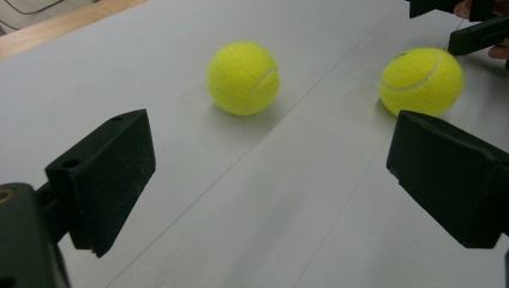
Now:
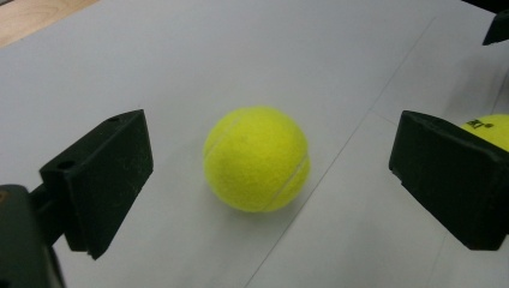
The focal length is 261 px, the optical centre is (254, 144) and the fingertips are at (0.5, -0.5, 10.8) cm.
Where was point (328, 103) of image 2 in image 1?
[301, 63]
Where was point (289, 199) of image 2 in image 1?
[266, 103]
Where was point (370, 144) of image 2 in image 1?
[333, 88]
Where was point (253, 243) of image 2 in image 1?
[242, 137]
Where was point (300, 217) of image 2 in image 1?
[277, 127]
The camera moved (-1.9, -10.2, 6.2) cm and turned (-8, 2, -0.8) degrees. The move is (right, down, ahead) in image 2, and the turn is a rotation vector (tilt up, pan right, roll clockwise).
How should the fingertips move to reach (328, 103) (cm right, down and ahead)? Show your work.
Same point in image 1: (301, 63)
Lens distortion: small
Corrected for the turn = (301, 63) rotated by (8, -2, 0.8) degrees = (295, 22)
Parallax in y = 22 - 103 = -81 px
Pixels from centre = 22 - 144 = -122 px
Depth = (focal length × move down - pixels from centre × move ahead) / parallax = (261 × (-10.2) - (-122) × 6.2) / (-81) = (-2662.2 - (-756.4)) / (-81) = -1905.8 / (-81) = 23.5 cm
Right of the camera = (x - centre x) × depth / focal length = (328 - 254) × 23.5 / 261 = 6.7 cm
Down from the camera = (y - centre y) × depth / focal length = (103 - 144) × 23.5 / 261 = -3.7 cm
Offset = (right, down, depth) - fingertips = (6.7, -3.7, 23.5) - (0.5, -0.5, 10.8) = (6.2, -3.2, 12.7) cm
Would the fingertips close on that exact spot? no
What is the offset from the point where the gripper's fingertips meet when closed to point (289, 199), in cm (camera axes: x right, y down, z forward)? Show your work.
Same point in image 1: (266, 103)
Lens distortion: small
Corrected for the turn = (266, 103) rotated by (8, -2, 0.8) degrees = (258, 65)
Parallax in y = 65 - 199 = -134 px
Pixels from centre = 65 - 144 = -79 px
Depth = (focal length × move down - pixels from centre × move ahead) / parallax = (261 × (-10.2) - (-79) × 6.2) / (-134) = (-2662.2 - (-489.8)) / (-134) = -2172.4 / (-134) = 16.2 cm
Right of the camera = (x - centre x) × depth / focal length = (289 - 254) × 16.2 / 261 = 2.2 cm
Down from the camera = (y - centre y) × depth / focal length = (199 - 144) × 16.2 / 261 = 3.4 cm
Offset = (right, down, depth) - fingertips = (2.2, 3.4, 16.2) - (0.5, -0.5, 10.8) = (1.7, 3.9, 5.4) cm
Would the fingertips close on that exact spot? no
